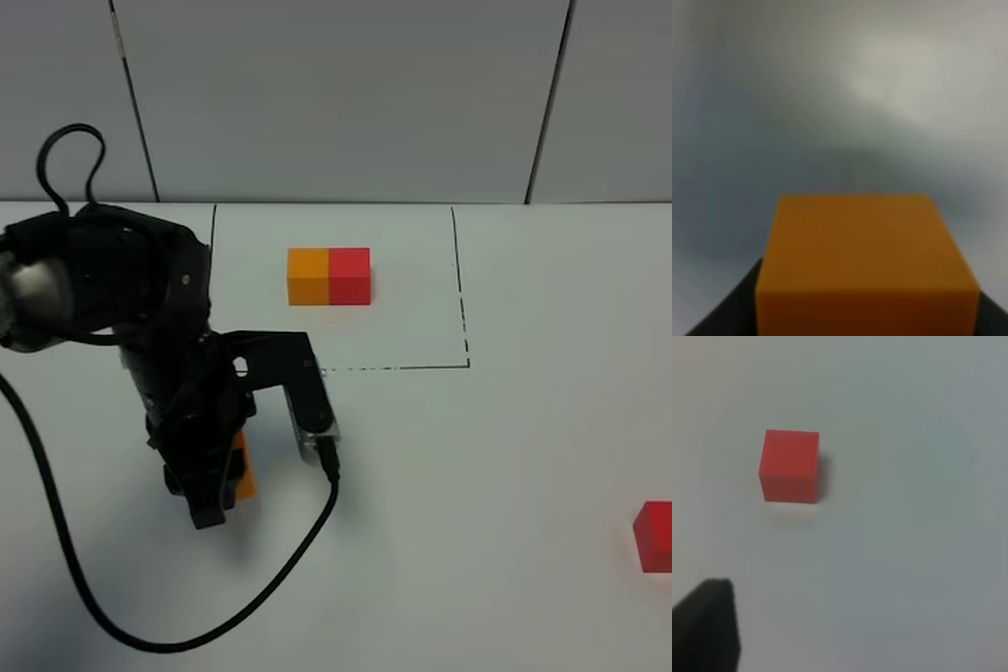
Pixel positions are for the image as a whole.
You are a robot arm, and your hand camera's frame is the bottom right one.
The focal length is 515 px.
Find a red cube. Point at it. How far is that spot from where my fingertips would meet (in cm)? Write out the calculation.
Where the fingertips would meet: at (877, 601), depth ≈ 12.0 cm
Red cube: at (789, 467), depth ≈ 37.6 cm
Ahead = object depth − fingertip depth = 37.6 − 12.0 = 25.6 cm
Right of the fingertips ≈ -5.4 cm
Down from the fingertips ≈ -3.2 cm
Distance = √(ahead² + right² + down²) = √(25.6² + (-5.4)² + (-3.2)²) = 26.4 cm
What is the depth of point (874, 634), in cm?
34.0
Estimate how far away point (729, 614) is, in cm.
11.3
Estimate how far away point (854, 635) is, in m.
0.340
